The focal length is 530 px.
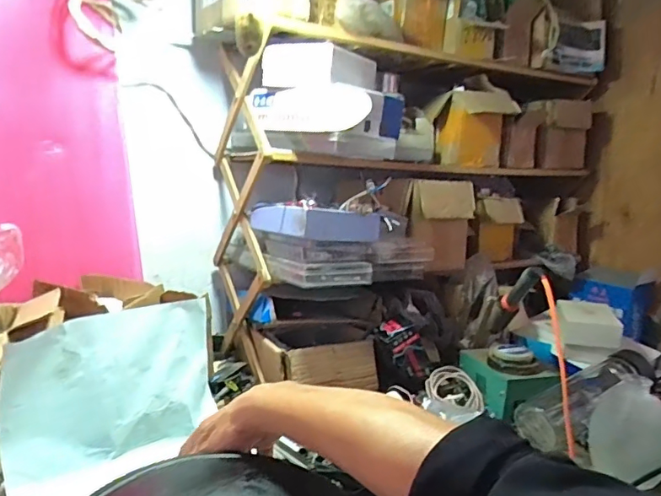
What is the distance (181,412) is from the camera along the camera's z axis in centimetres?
66.5

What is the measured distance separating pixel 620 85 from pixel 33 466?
45.92 inches

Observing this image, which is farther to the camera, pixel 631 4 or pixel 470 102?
pixel 631 4

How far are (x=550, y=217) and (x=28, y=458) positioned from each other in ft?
3.090

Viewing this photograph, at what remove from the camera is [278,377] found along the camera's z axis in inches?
30.22

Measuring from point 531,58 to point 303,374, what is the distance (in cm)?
68.0

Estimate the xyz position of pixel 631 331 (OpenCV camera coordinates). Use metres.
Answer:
(0.563, 0.155, 0.984)

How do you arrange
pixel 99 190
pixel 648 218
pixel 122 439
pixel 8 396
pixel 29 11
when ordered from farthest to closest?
1. pixel 648 218
2. pixel 99 190
3. pixel 29 11
4. pixel 122 439
5. pixel 8 396

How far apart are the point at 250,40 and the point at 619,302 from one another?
828 millimetres

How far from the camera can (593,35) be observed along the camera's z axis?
3.146 feet

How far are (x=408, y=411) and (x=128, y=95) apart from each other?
71.8 cm

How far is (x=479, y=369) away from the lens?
2.633ft

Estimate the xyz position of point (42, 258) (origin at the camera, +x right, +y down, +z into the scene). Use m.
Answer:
(-0.447, 0.016, 0.818)

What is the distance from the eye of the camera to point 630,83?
1.023 m

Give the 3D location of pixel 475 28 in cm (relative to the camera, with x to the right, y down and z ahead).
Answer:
(24.4, -37.0, 88.8)

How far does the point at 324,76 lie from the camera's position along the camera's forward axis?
0.731 m

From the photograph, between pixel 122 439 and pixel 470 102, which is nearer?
pixel 122 439

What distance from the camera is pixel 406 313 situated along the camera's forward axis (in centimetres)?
86.0

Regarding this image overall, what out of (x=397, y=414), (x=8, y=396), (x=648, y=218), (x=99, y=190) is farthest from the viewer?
(x=648, y=218)

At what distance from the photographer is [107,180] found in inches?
34.48

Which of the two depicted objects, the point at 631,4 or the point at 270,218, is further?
the point at 631,4

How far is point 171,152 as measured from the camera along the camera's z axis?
36.46 inches

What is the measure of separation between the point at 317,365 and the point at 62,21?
630mm
